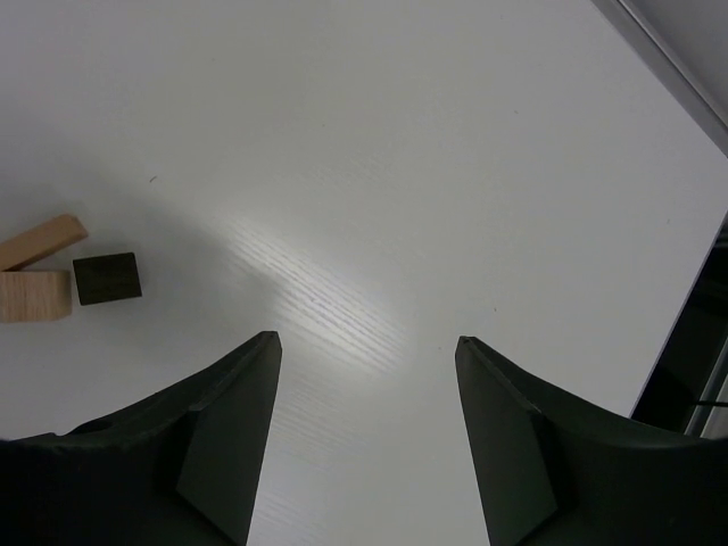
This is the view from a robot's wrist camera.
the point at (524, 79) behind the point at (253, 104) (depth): 77 millimetres.
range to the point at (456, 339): 387 millimetres.
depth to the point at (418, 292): 372 millimetres.
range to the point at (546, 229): 413 millimetres.
